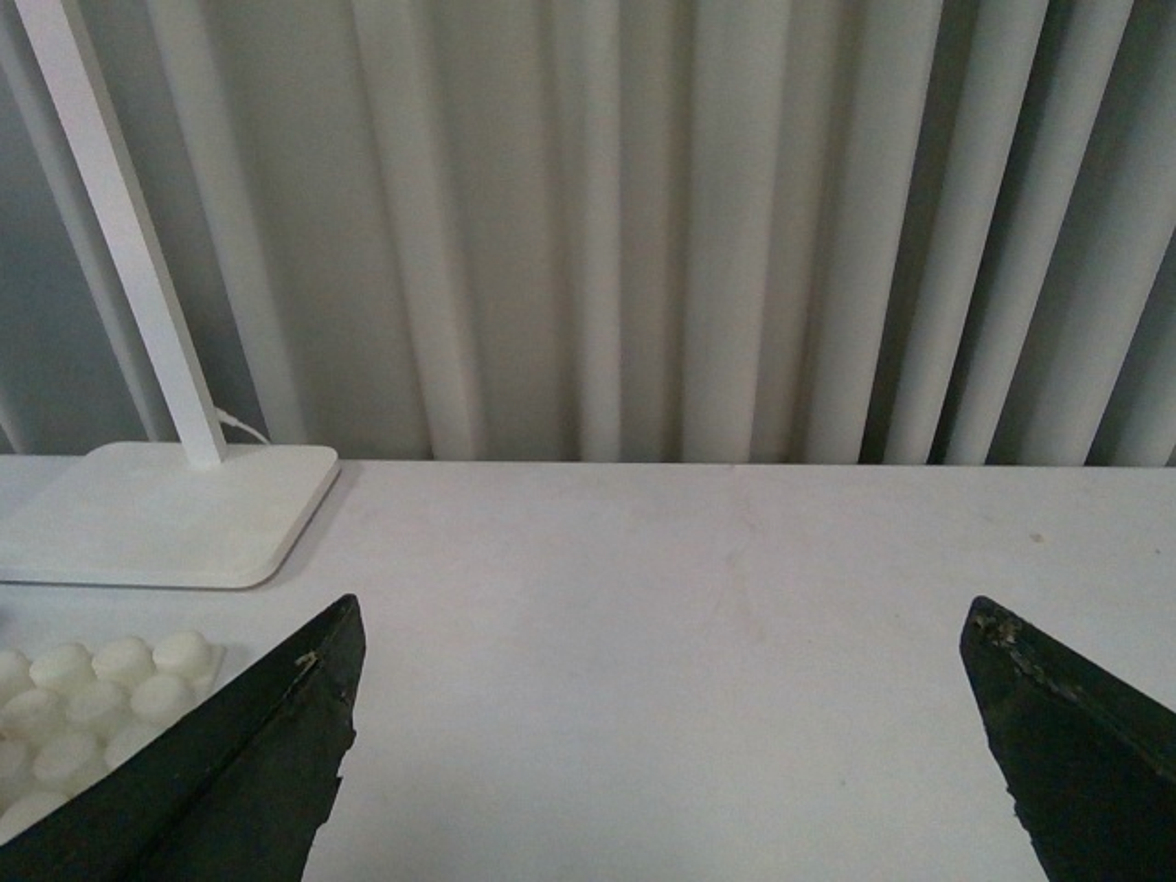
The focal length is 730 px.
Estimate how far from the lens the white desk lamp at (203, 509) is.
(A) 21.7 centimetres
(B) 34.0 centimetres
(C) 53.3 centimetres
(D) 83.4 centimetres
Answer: (C) 53.3 centimetres
